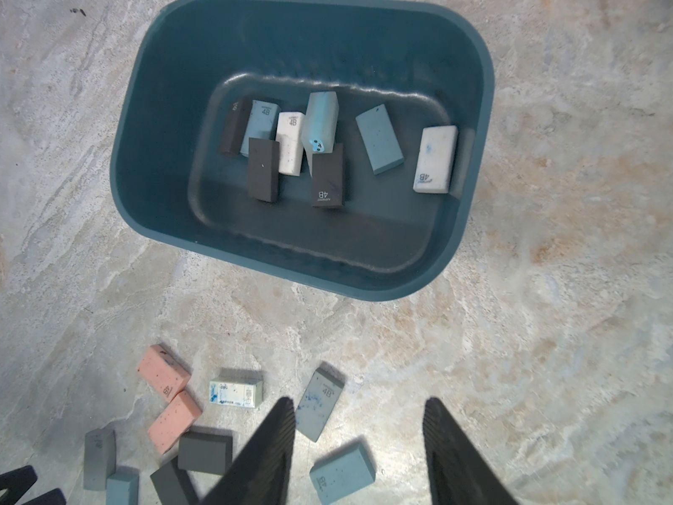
Which appears later when sweeping across the photo from right to left, the pink eraser at pixel (162, 372) or the small white eraser at pixel (436, 151)? Answer: The pink eraser.
If the picture loses rows of pixels from its top, does the small white eraser at pixel (436, 151) outlast the labelled white eraser at pixel (240, 393)? Answer: No.
If a push sent the small white eraser at pixel (436, 151) sliding toward the labelled white eraser at pixel (240, 393), which direction would it head from the camera's viewpoint, left or right? Answer: Left.
Gripper's leading side when heading for the pink eraser at pixel (162, 372), camera view: right or left? Answer: Left.
